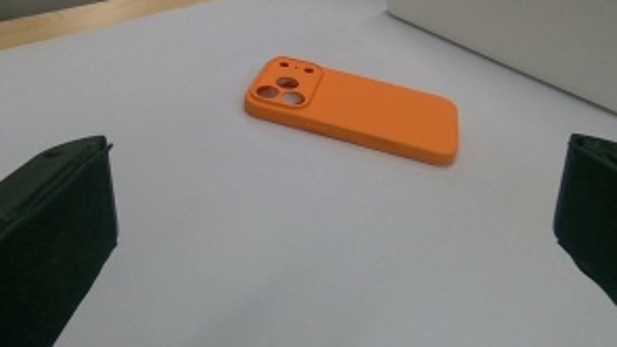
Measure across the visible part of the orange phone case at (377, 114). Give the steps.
True size: about 15.0 cm
Edges: (253, 82), (457, 135)
Size in pixels = sqrt((457 - 253)^2 + (135 - 82)^2) = 211 px
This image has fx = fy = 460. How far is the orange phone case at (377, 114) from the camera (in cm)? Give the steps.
Distance from the camera = focal length * true size / size in pixels = 460 * 15.0 / 211 = 32.7 cm
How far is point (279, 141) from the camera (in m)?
0.31
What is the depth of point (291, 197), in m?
0.26
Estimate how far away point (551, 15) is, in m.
0.38
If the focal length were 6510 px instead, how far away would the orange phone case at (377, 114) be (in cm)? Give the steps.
Distance from the camera = focal length * true size / size in pixels = 6510 * 15.0 / 211 = 462.8 cm
